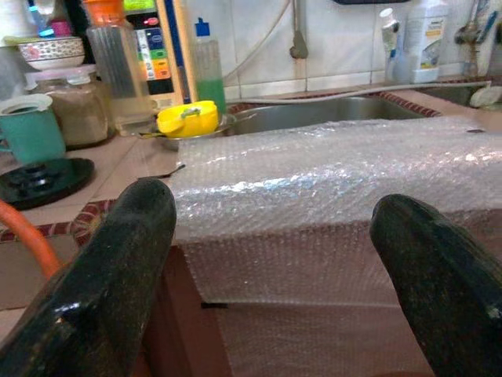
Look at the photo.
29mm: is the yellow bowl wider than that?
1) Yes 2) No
1
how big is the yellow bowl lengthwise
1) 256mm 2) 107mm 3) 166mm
2
